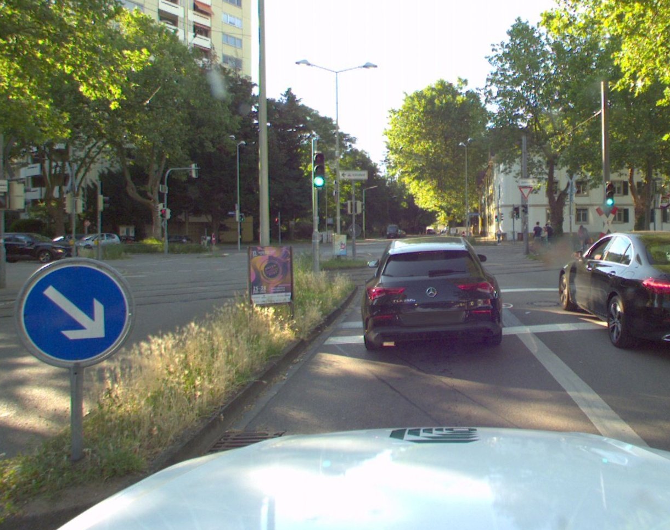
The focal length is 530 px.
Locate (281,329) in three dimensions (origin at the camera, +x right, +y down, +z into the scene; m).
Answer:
(-0.66, 0.86, 7.59)

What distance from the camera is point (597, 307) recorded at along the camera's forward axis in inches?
283

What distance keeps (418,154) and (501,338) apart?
5662 cm

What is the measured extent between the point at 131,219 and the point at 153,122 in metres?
17.8

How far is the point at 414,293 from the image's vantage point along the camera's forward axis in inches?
237

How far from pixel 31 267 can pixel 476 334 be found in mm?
25279

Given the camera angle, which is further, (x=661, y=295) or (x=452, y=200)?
(x=452, y=200)

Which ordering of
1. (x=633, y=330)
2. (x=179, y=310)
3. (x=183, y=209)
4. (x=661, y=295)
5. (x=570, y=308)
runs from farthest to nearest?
1. (x=183, y=209)
2. (x=179, y=310)
3. (x=570, y=308)
4. (x=633, y=330)
5. (x=661, y=295)

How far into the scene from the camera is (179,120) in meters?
45.5

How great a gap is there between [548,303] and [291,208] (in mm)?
54484

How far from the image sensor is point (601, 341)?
642cm

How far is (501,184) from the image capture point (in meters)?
55.9

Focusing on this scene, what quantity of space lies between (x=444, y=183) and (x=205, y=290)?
5567 cm

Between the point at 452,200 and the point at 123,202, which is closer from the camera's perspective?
the point at 123,202

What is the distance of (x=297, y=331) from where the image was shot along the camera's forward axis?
7.69 meters

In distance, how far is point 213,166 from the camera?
60.9m

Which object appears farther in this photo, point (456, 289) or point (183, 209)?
point (183, 209)

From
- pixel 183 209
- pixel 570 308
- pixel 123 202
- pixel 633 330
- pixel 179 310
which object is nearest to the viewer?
pixel 633 330

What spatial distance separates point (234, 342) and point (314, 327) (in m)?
2.47

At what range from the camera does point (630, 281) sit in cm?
583

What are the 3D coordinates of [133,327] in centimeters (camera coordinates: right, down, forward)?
(-125, 38, 377)

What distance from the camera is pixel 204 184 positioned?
5601 centimetres

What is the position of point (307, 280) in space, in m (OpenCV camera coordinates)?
(-0.57, 0.36, 13.33)
